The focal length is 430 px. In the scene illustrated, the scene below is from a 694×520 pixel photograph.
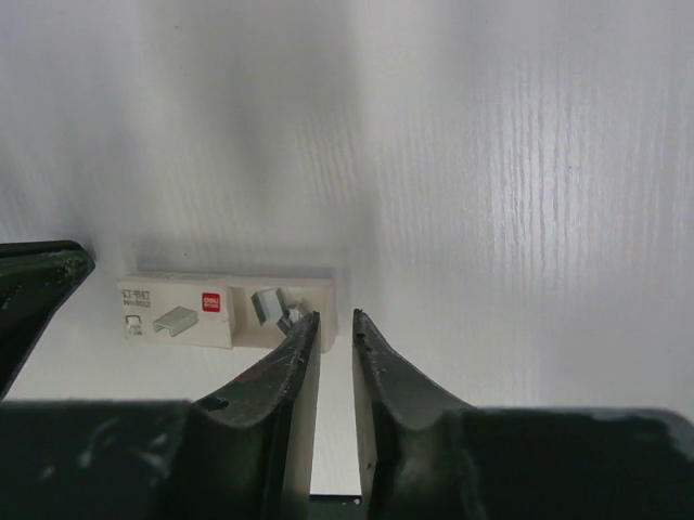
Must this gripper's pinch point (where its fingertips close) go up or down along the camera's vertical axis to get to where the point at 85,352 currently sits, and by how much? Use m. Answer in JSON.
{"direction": "down", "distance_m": 0.027}

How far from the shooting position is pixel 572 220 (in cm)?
16.7

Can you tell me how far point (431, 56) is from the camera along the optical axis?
15.8 centimetres

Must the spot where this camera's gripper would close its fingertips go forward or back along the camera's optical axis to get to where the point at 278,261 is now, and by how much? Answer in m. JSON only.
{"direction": "forward", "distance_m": 0.042}

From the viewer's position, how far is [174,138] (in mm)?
182

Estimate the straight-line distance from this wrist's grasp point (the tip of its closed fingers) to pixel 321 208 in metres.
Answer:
0.055

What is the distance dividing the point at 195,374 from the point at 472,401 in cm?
13.7

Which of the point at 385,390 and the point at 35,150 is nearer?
the point at 385,390

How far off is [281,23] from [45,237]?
0.154 m

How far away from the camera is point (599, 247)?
16.9 centimetres

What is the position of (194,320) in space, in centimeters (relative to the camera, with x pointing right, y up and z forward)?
(-6.8, -2.5, 18.9)

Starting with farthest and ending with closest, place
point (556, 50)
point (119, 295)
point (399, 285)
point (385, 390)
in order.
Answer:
point (119, 295) → point (399, 285) → point (556, 50) → point (385, 390)

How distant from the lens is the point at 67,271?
189 mm

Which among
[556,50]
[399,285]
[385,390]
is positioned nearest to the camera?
[385,390]

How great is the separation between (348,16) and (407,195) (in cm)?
7.1

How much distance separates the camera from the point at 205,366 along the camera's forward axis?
214 mm

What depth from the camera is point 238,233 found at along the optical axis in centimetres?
19.0

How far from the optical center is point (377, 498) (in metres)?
0.065

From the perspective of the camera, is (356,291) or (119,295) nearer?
(356,291)

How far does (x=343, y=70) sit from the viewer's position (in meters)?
0.164

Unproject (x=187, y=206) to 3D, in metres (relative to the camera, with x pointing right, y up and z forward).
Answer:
(-0.072, 0.026, 0.190)

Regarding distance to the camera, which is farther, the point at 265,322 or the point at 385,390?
the point at 265,322

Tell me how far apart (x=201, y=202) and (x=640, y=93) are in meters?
0.178

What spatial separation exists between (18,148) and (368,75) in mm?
165

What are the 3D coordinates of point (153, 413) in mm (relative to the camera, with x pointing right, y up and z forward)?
(-15, -12, 33)

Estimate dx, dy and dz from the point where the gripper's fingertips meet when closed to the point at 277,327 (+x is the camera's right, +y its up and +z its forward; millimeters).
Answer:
(-28, -9, 45)

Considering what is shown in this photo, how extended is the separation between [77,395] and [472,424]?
10.38 inches
